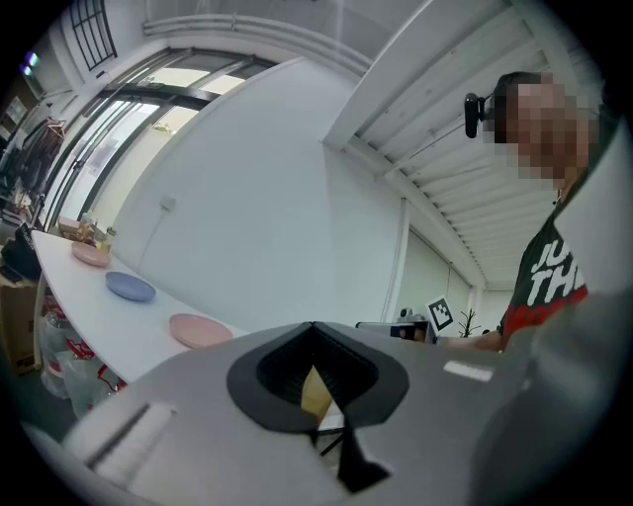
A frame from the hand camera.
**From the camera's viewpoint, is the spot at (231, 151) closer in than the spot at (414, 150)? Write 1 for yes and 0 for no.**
1

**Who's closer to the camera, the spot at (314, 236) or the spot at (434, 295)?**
The spot at (314, 236) sits closer.

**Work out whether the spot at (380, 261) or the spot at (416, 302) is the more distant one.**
The spot at (416, 302) is further.

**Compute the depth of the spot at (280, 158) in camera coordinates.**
108 cm or so.

